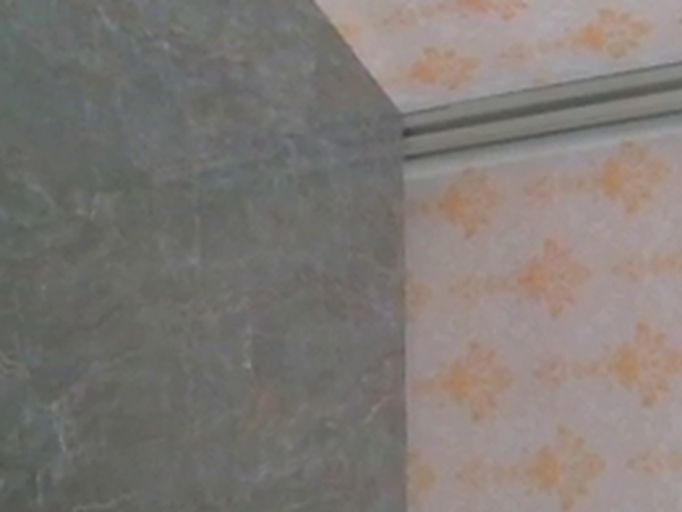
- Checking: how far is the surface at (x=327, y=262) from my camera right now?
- 60.6 centimetres.
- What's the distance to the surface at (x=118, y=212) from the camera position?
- 42.1 centimetres.
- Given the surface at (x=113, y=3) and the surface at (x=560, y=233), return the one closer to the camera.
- The surface at (x=113, y=3).
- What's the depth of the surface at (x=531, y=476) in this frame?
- 70.6 centimetres.
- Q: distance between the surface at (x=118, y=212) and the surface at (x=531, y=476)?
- 40.1 centimetres.
